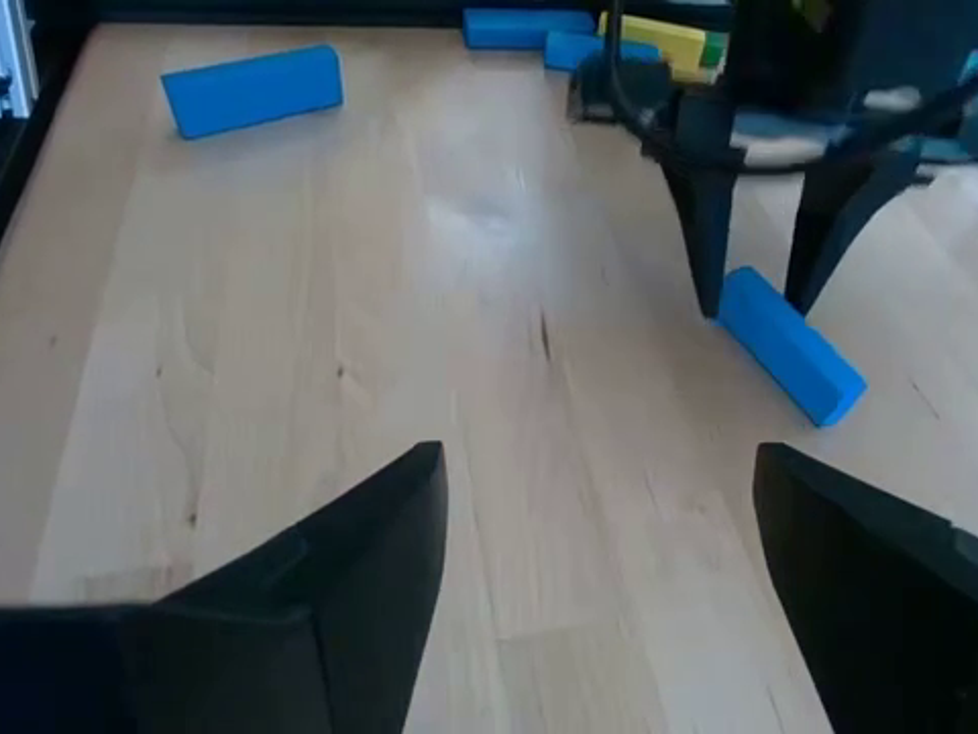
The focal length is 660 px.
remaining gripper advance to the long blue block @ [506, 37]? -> 40 cm
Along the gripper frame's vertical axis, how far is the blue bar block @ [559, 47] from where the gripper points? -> Up: 10 cm
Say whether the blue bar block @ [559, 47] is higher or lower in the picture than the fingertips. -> Higher
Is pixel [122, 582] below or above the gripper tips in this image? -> Below
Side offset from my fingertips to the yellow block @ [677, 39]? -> Right: 8 cm
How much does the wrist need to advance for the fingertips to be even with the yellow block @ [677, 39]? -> 40 cm
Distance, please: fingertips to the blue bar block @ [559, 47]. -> 40 cm
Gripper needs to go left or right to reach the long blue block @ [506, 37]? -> Left
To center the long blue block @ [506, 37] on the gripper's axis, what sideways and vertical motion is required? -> Left: 4 cm and up: 10 cm
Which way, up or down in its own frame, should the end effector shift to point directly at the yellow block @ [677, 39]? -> Up
